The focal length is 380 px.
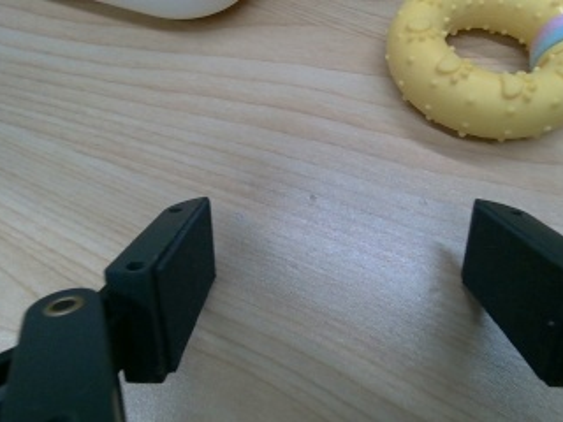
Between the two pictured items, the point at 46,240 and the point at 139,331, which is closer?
the point at 139,331

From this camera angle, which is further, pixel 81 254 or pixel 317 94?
pixel 317 94

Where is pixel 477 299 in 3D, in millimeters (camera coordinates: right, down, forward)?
(51, 23, 95)

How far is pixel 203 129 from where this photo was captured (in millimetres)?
130

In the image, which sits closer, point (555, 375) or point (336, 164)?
point (555, 375)

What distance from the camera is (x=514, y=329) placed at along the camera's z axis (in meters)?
0.071

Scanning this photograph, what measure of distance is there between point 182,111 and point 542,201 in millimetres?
119

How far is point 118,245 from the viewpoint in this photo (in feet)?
0.372

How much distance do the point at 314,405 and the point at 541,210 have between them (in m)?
0.085

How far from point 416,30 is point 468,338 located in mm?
91

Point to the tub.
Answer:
(173, 9)

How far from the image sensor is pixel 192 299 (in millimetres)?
80

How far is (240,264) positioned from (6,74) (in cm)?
11.8

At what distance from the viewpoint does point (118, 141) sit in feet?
0.426

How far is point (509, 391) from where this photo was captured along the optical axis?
8.8 centimetres

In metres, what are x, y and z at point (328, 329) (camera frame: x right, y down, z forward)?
(0.012, 0.031, 0.098)

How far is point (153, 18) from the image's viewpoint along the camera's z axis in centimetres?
15.6

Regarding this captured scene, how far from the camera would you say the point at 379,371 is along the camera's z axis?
9.3 cm
